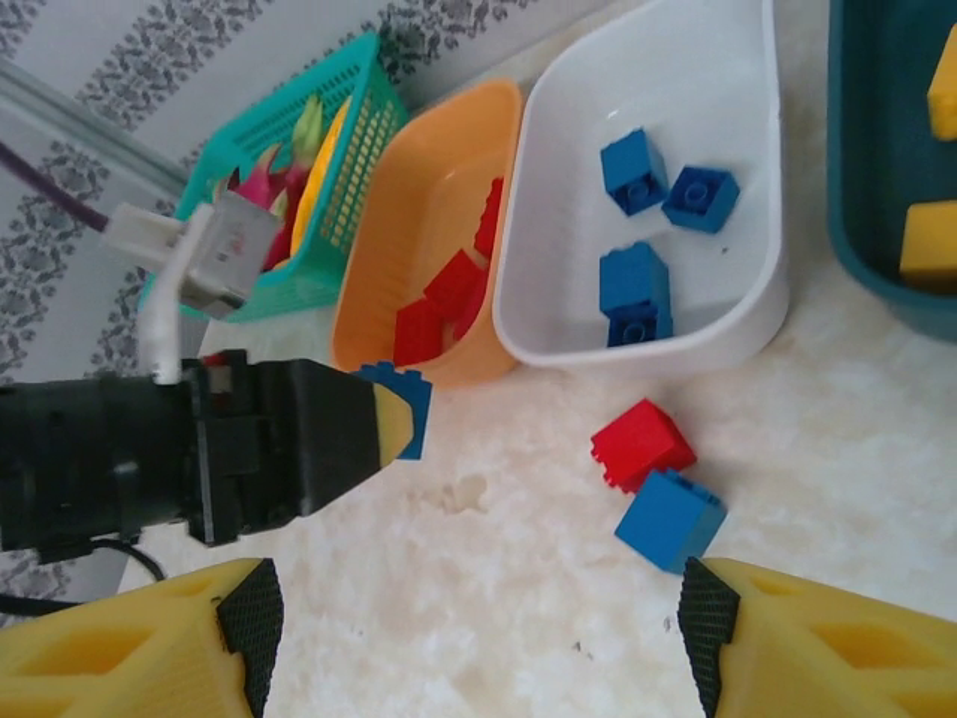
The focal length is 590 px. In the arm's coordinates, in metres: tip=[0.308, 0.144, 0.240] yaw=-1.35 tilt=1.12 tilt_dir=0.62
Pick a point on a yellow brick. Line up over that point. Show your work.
Yellow brick: at (929, 255)
Where the gripper would land: (820, 654)
Offset right in the image ~ 0.091 m
Offset up in the image ~ 0.147 m
Image right, in the arm's axes = (cos(yaw), sin(yaw)) = (cos(-1.35), sin(-1.35)) = (0.219, -0.976)
Image up, in the arm's axes = (-sin(yaw), cos(yaw)) = (0.976, 0.219)
Move = offset right * image right + offset up * image up = 0.091 * (0.219, -0.976) + 0.147 * (0.976, 0.219) = (0.163, -0.057) m
Goal = tip + move = (0.308, 0.144) + (0.163, -0.057) = (0.471, 0.087) m
Distance to move = sqrt(0.163**2 + (-0.057)**2) = 0.173 m
Lined up already (within 0.02 m)? 0.173 >= 0.02, so no
